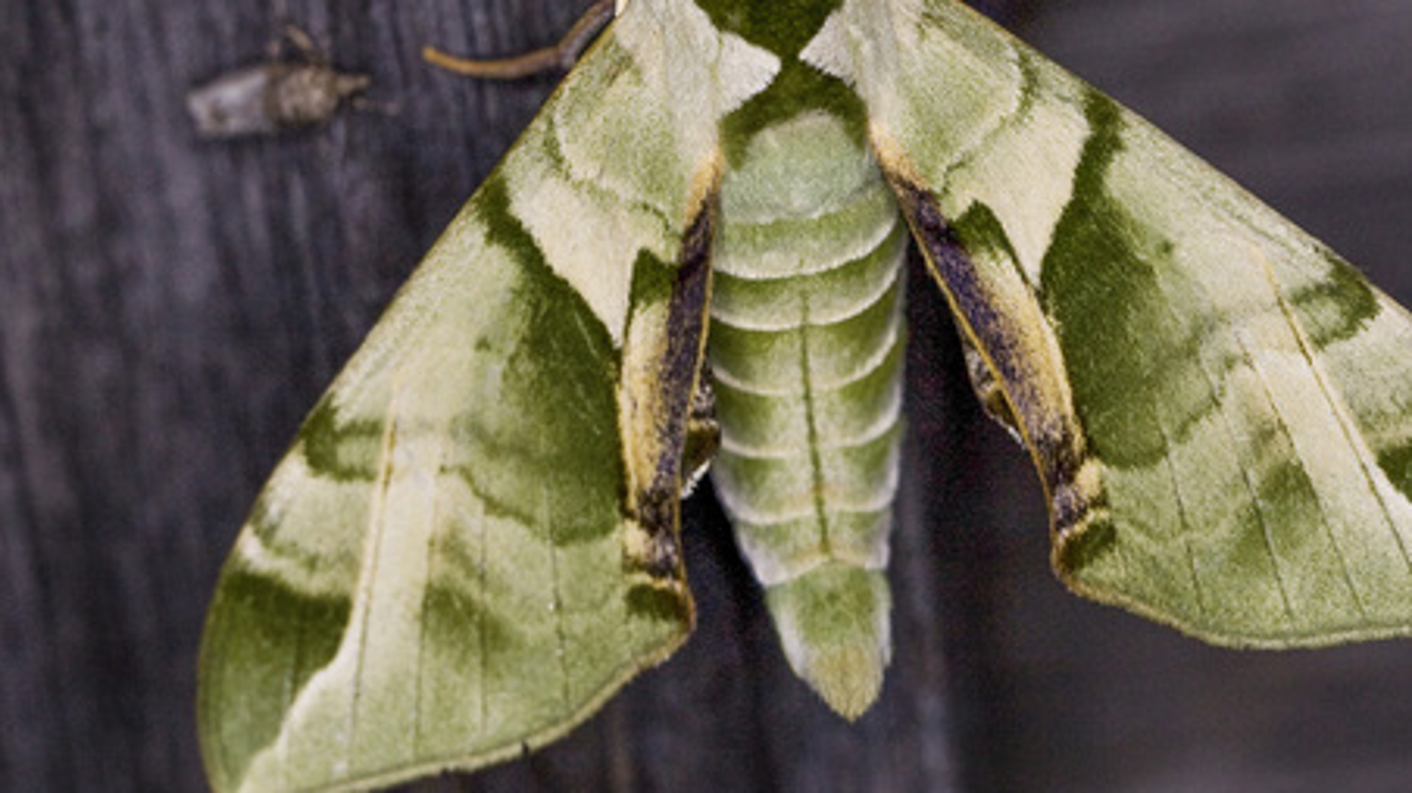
> Distance of the surface at <913, 672> from the lens?
A: 14.6 centimeters
B: 9.5 centimeters
B
> Could you estimate how far the green moth at pixel <791, 369> is from the camera?
A: 30.3 centimeters
B: 9.0 centimeters
C: 55.6 centimeters
D: 16.5 centimeters
B
> What distance separates the surface at <795, 276> from the camera?
A: 9.1 centimeters
B: 4.5 centimeters
A
> The surface at <42, 394> to the surface at <123, 710>, how far (centimetres)?
1.9 centimeters
> Work out how far the green moth at pixel <791, 369> is from the surface at <795, 276>. Use centimetres.
0.5 centimeters
> What distance is the surface at <123, 710> from the camera at?
A: 5.3 centimeters
B: 21.1 centimeters
C: 10.5 centimeters
C
